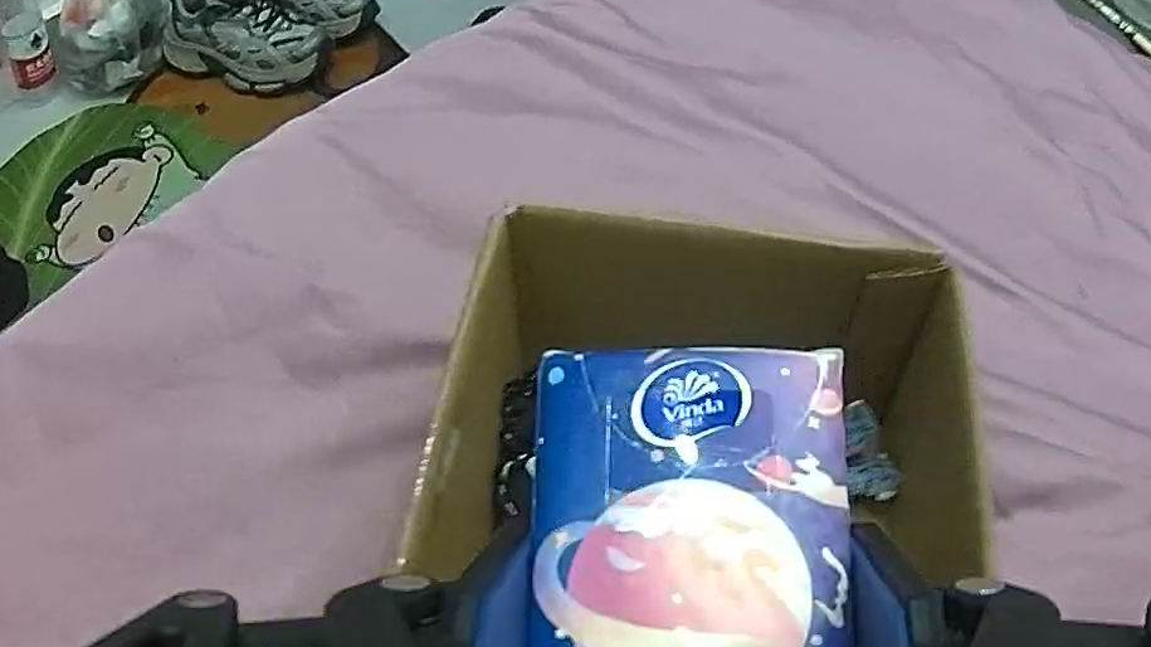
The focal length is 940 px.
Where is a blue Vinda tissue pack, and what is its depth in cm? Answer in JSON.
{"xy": [687, 500], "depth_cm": 13.5}
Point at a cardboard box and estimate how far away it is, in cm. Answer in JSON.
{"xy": [561, 278], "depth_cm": 32.2}
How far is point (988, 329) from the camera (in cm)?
41.9
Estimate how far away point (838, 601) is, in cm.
12.9
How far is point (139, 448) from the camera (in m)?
0.318
